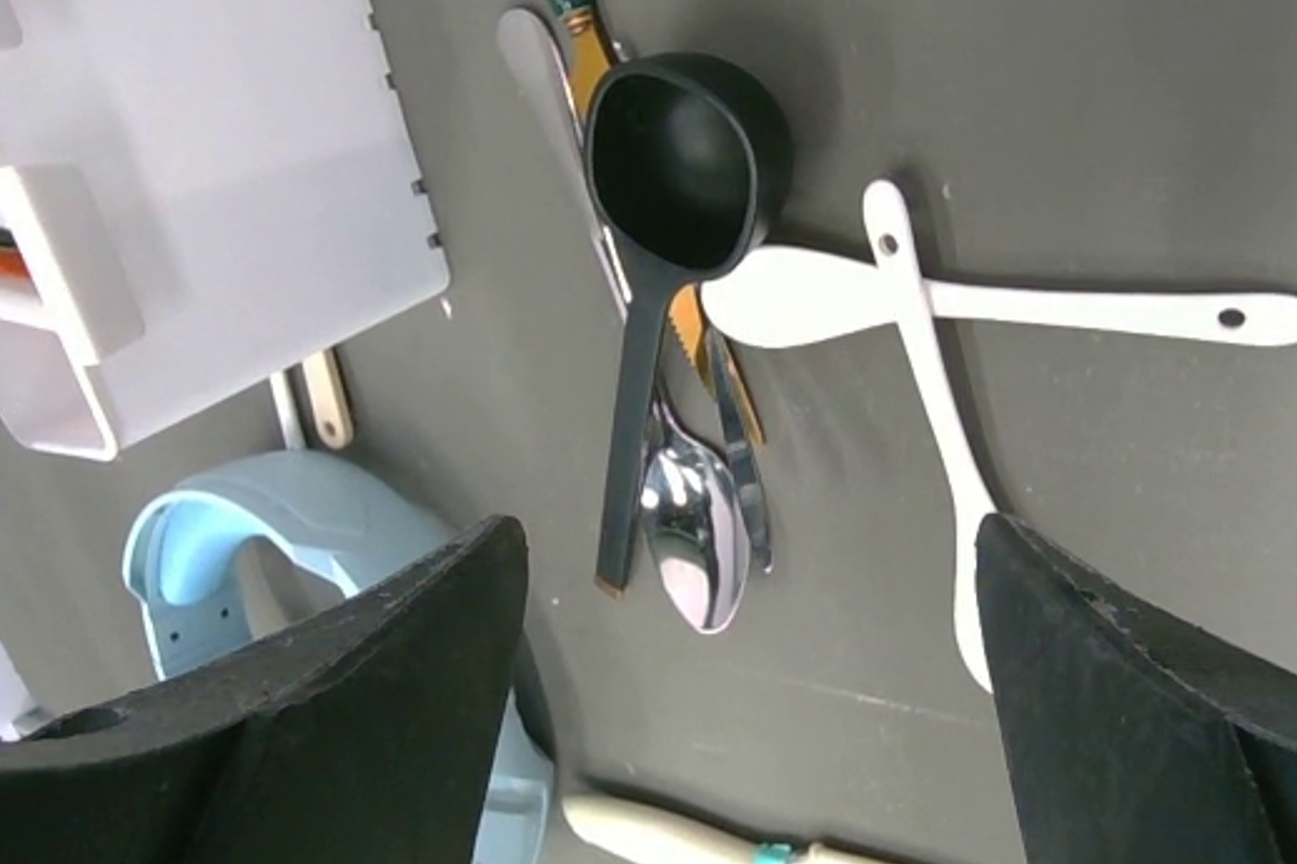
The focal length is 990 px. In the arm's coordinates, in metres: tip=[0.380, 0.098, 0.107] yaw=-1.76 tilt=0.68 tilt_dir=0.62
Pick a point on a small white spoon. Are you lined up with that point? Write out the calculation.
Small white spoon: pixel (887, 224)
Going straight down, the gripper lands at: (947, 358)
Error right in the image ≈ -0.015 m
Error up in the image ≈ 0.029 m
Image right, in the arm's axes = (cos(yaw), sin(yaw)) = (cos(-1.76), sin(-1.76)) = (-0.188, -0.982)
Image up, in the arm's axes = (-sin(yaw), cos(yaw)) = (0.982, -0.188)
Move = error right × image right + error up × image up = -0.015 × (-0.188, -0.982) + 0.029 × (0.982, -0.188) = (0.031, 0.009) m
New position = tip + move = (0.380, 0.098) + (0.031, 0.009) = (0.411, 0.107) m
Length of the move = √(0.031² + 0.009²) = 0.032 m
Lined up (within 0.02 m)? 0.032 ≥ 0.02, so no
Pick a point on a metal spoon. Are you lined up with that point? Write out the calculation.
Metal spoon: pixel (692, 524)
Going straight down, the gripper lands at: (947, 358)
Error right in the image ≈ -0.066 m
Error up in the image ≈ -0.061 m
Image right, in the arm's axes = (cos(yaw), sin(yaw)) = (cos(-1.76), sin(-1.76)) = (-0.188, -0.982)
Image up, in the arm's axes = (-sin(yaw), cos(yaw)) = (0.982, -0.188)
Move = error right × image right + error up × image up = -0.066 × (-0.188, -0.982) + (-0.061) × (0.982, -0.188) = (-0.047, 0.076) m
New position = tip + move = (0.380, 0.098) + (-0.047, 0.076) = (0.333, 0.174) m
Length of the move = √((-0.047)² + 0.076²) = 0.089 m
Lined up (within 0.02 m)? 0.089 ≥ 0.02, so no
